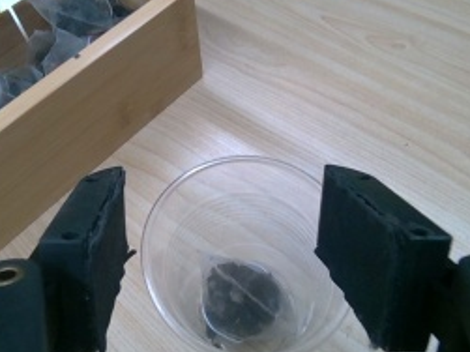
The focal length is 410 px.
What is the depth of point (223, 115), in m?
0.279
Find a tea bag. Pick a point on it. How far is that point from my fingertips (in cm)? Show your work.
Where the fingertips would meet: pixel (220, 190), depth ≈ 11.2 cm
Tea bag: pixel (242, 298), depth ≈ 20.4 cm
Forward = object depth - fingertip depth = 20.4 - 11.2 = 9.2 cm
Right of the fingertips ≈ 1.8 cm
Down from the fingertips ≈ 6.0 cm
Total distance = √(forward² + right² + down²) = √(9.2² + 1.8² + 6.0²) = 11.1 cm
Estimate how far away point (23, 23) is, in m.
0.255
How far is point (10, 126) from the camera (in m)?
0.198
